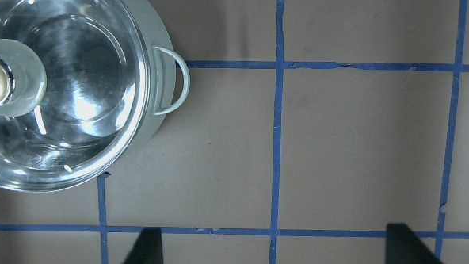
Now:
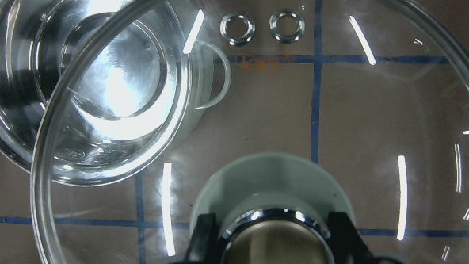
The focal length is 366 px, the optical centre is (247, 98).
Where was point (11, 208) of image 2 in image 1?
out of view
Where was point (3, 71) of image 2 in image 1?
out of view
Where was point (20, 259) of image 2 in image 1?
out of view
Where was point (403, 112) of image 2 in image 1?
[361, 118]
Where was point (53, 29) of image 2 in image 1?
[10, 32]
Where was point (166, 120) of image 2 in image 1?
[125, 126]
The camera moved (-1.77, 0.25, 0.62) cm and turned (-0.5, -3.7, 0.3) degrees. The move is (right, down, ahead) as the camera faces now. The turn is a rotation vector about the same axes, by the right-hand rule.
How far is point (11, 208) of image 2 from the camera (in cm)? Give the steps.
Match in image 1: out of view, so can't triangulate
Depth ~ 53.6 cm
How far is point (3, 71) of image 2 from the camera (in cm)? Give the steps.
Match in image 1: out of view, so can't triangulate
Depth ~ 39.8 cm
